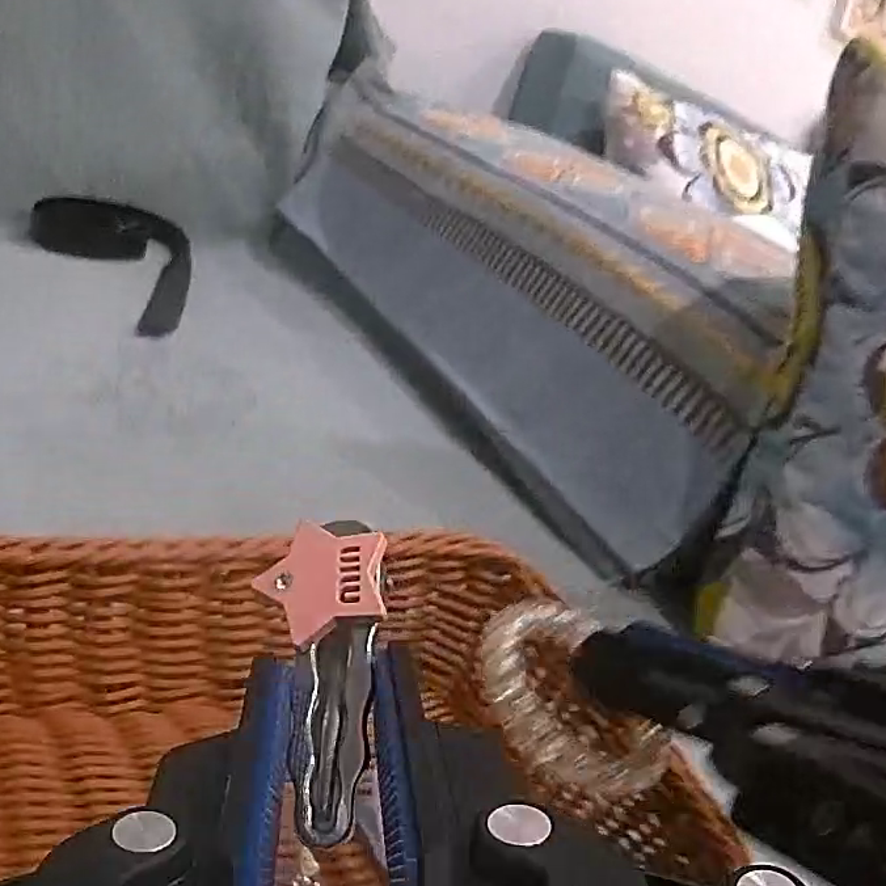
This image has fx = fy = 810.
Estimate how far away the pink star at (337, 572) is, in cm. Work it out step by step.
Actual size ≈ 2.0 cm
Opposite edges: (269, 597), (382, 557)
Size in the image = sqrt((382 - 269)^2 + (597 - 557)^2) = 120 px
Depth = focal length * actual size / size in the image = 810 * 2.0 / 120 = 13.5 cm
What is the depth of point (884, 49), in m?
0.332
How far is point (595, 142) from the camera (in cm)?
118.5
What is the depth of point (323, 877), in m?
0.231
